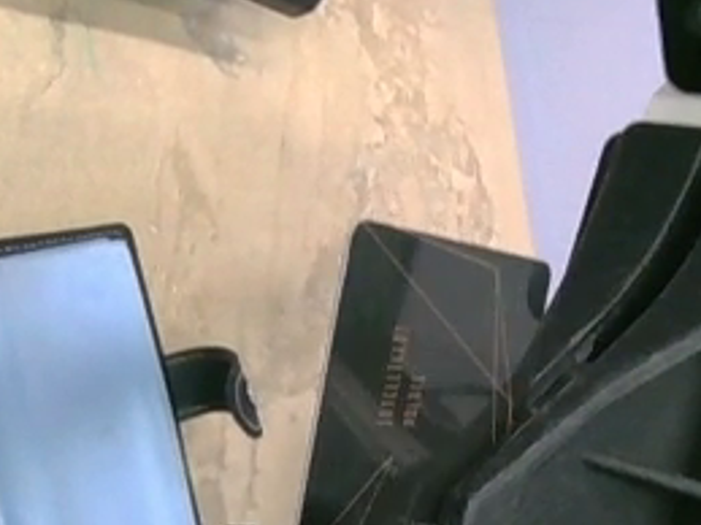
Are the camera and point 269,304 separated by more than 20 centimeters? Yes.
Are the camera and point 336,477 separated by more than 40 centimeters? No.
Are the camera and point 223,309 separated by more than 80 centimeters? No.
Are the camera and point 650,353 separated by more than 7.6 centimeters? Yes.
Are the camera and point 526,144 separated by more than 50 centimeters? Yes.
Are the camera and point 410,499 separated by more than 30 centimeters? No.
